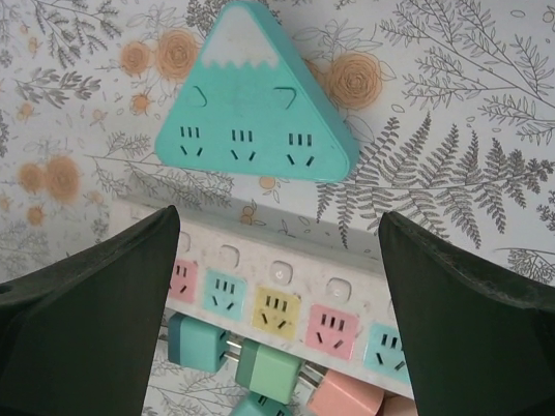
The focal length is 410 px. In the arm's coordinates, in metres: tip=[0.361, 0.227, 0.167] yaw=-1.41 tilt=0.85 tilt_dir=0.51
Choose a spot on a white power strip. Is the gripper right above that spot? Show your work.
White power strip: at (309, 300)
Where the gripper would land: (360, 177)
Error right in the image ≈ -0.028 m
Error up in the image ≈ -0.085 m
Image right, in the arm's axes = (cos(yaw), sin(yaw)) = (cos(-1.41), sin(-1.41)) = (0.160, -0.987)
Image up, in the arm's axes = (-sin(yaw), cos(yaw)) = (0.987, 0.160)
Move = error right · image right + error up · image up = -0.028 · (0.160, -0.987) + (-0.085) · (0.987, 0.160) = (-0.088, 0.014) m
Target = tip + move = (0.361, 0.227) + (-0.088, 0.014) = (0.273, 0.241) m
Distance to move = √((-0.088)² + 0.014²) = 0.089 m
Lined up (within 0.02 m)? 0.089 ≥ 0.02, so no
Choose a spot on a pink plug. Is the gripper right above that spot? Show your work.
Pink plug: at (341, 395)
Where the gripper would land: (360, 177)
Error right in the image ≈ -0.005 m
Error up in the image ≈ -0.152 m
Image right, in the arm's axes = (cos(yaw), sin(yaw)) = (cos(-1.41), sin(-1.41)) = (0.160, -0.987)
Image up, in the arm's axes = (-sin(yaw), cos(yaw)) = (0.987, 0.160)
Move = error right · image right + error up · image up = -0.005 · (0.160, -0.987) + (-0.152) · (0.987, 0.160) = (-0.151, -0.019) m
Target = tip + move = (0.361, 0.227) + (-0.151, -0.019) = (0.210, 0.208) m
Distance to move = √((-0.151)² + (-0.019)²) = 0.152 m
Lined up (within 0.02 m)? 0.152 ≥ 0.02, so no
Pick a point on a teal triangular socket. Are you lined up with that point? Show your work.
Teal triangular socket: at (252, 112)
Where the gripper would land: (360, 177)
Error right in the image ≈ -0.065 m
Error up in the image ≈ 0.045 m
Image right, in the arm's axes = (cos(yaw), sin(yaw)) = (cos(-1.41), sin(-1.41)) = (0.160, -0.987)
Image up, in the arm's axes = (-sin(yaw), cos(yaw)) = (0.987, 0.160)
Move = error right · image right + error up · image up = -0.065 · (0.160, -0.987) + 0.045 · (0.987, 0.160) = (0.034, 0.071) m
Target = tip + move = (0.361, 0.227) + (0.034, 0.071) = (0.395, 0.298) m
Distance to move = √(0.034² + 0.071²) = 0.079 m
Lined up (within 0.02 m)? 0.079 ≥ 0.02, so no
